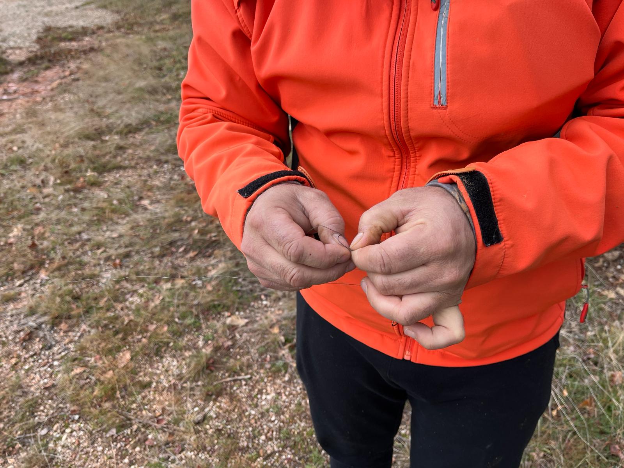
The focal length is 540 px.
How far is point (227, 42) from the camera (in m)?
0.612
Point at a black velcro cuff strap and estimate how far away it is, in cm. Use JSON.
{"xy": [482, 206], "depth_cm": 48.4}
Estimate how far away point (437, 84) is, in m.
0.517
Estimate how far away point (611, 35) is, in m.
0.503
